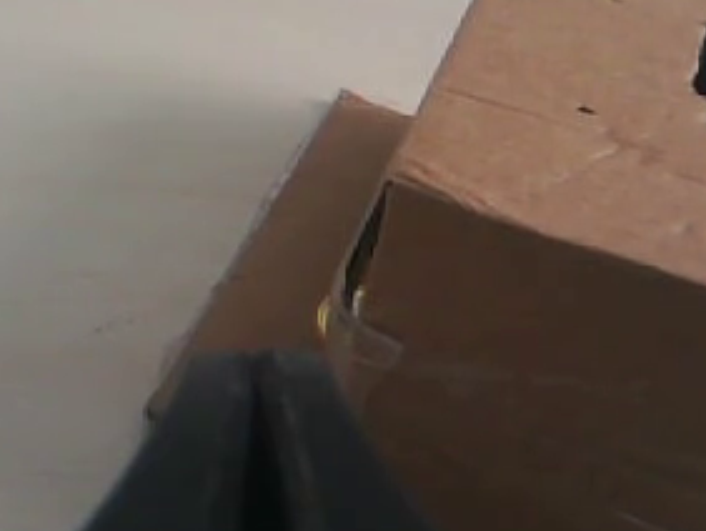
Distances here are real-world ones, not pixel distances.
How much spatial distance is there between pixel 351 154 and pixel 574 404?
193 millimetres

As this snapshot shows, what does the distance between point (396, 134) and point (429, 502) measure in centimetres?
18.8

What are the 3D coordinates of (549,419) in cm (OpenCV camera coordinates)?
(4.6, 3.6, 30.5)

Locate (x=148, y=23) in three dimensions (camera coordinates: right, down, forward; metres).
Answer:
(-0.089, -0.106, 0.529)

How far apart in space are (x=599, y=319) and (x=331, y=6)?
12.47 inches

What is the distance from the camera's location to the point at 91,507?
0.34 metres

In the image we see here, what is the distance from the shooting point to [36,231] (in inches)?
16.27

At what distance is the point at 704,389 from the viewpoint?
28.7cm

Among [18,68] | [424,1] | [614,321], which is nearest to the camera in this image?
[614,321]

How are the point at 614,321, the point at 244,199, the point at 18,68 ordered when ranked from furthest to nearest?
1. the point at 18,68
2. the point at 244,199
3. the point at 614,321

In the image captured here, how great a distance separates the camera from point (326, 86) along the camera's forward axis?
0.51m

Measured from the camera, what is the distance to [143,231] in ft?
1.39

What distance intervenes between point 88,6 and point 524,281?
0.32 meters

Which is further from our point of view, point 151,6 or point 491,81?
point 151,6

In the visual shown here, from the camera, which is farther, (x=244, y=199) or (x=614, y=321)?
(x=244, y=199)

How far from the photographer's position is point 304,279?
0.41m

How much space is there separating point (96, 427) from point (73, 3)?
244 mm

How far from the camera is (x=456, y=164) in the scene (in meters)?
0.29

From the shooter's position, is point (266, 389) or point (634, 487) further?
point (634, 487)

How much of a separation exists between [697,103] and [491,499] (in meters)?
0.12

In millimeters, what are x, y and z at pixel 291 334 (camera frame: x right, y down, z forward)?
(-19, 21, 390)

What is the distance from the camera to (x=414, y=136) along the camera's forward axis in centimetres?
29.9

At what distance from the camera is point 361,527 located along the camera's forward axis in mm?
87
